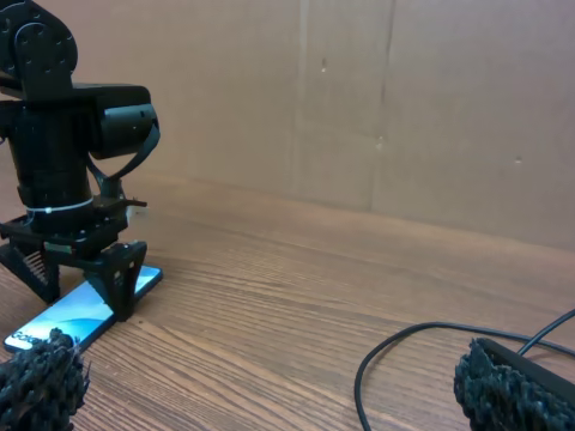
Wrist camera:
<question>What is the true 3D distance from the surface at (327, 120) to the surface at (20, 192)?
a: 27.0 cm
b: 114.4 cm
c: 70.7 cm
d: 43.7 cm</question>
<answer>d: 43.7 cm</answer>
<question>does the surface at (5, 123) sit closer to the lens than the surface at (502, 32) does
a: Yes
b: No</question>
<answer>a: Yes</answer>
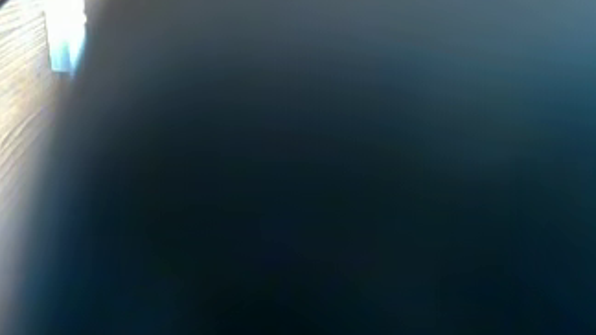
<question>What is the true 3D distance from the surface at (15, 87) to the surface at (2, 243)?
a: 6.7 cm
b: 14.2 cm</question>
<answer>b: 14.2 cm</answer>
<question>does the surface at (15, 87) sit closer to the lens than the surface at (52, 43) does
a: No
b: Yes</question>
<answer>b: Yes</answer>
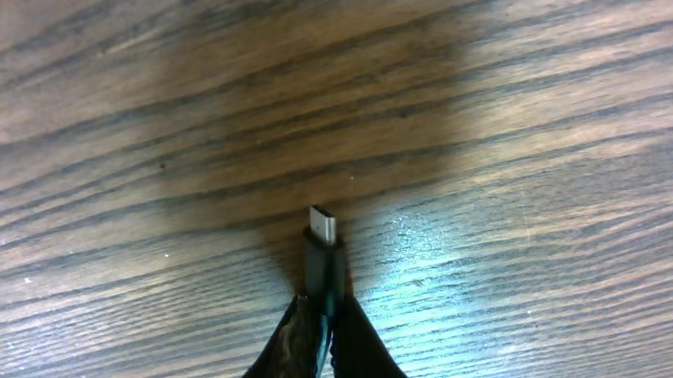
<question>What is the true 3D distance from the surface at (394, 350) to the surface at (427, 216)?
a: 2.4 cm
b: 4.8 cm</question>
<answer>b: 4.8 cm</answer>
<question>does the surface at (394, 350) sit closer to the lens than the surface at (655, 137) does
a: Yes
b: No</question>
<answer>b: No</answer>
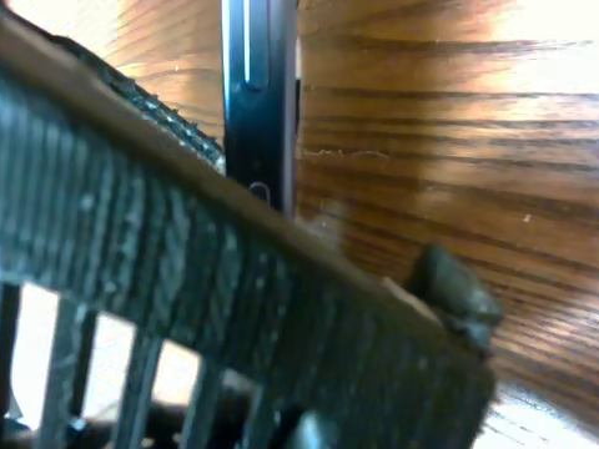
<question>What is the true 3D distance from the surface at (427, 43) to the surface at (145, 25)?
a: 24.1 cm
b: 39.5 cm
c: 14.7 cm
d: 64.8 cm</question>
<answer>c: 14.7 cm</answer>
